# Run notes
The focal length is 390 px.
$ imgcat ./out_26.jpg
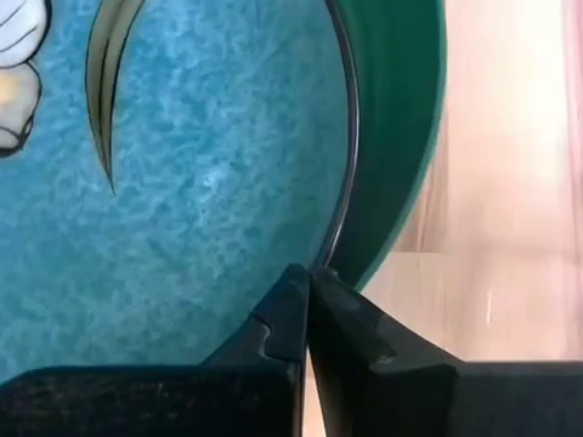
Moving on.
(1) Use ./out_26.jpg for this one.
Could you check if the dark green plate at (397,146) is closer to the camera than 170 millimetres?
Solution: Yes
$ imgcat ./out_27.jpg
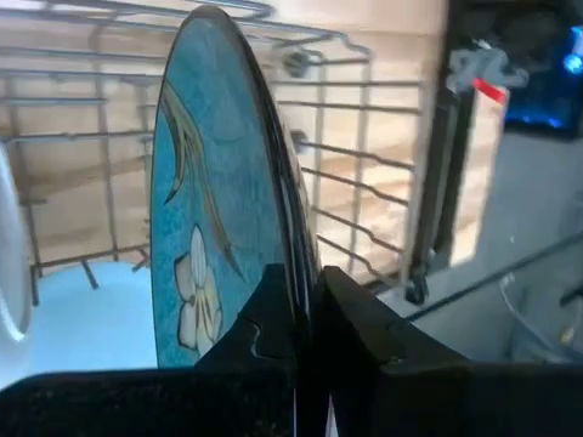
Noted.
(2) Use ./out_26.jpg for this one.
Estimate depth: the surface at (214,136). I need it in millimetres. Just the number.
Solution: 134
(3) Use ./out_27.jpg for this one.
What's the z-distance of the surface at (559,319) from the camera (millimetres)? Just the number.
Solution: 3924
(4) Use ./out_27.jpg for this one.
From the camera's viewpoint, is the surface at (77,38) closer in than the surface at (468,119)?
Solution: Yes
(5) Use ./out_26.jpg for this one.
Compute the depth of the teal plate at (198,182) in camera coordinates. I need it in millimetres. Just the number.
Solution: 132
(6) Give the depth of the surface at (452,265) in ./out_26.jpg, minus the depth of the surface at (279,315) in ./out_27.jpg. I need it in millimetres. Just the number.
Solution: 76
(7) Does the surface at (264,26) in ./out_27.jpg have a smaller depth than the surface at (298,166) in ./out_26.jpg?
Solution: No
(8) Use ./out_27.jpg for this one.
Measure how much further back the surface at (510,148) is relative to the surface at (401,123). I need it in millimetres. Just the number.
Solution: 1887
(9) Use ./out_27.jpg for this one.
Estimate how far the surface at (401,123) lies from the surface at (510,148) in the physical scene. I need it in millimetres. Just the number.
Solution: 2246
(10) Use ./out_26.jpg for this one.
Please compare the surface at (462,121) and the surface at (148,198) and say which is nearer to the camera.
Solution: surface at (148,198)
